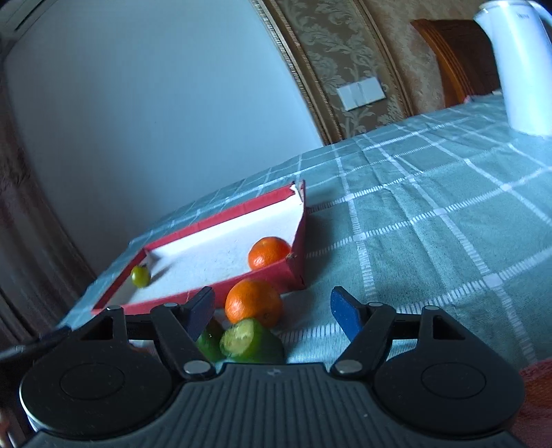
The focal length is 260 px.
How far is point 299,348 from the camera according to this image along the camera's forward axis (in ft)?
0.54

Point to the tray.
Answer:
[273, 276]

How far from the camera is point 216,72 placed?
0.81m

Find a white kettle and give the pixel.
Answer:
(518, 65)

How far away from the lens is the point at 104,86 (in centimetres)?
77.9

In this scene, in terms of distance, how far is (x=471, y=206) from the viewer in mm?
199

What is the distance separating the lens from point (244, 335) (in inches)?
6.14

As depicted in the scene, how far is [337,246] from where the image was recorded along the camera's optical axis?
25.2cm

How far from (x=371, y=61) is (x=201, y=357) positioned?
1.04 metres

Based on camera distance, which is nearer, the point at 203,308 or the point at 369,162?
the point at 203,308

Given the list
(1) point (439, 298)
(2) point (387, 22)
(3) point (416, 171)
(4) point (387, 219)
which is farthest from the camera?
(2) point (387, 22)

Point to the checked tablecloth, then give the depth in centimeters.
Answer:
[431, 224], 20.9 centimeters

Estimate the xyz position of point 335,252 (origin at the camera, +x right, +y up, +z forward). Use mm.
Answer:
(61, -21, 245)

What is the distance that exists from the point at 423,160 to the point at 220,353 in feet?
1.21

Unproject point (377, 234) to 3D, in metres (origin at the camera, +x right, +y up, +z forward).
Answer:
(0.102, -0.004, 0.237)

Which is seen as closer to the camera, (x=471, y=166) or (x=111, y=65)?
(x=471, y=166)

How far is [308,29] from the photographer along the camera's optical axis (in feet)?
2.32

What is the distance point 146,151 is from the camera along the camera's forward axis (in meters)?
0.90

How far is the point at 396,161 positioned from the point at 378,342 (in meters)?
0.38

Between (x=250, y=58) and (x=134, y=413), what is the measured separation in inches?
40.03
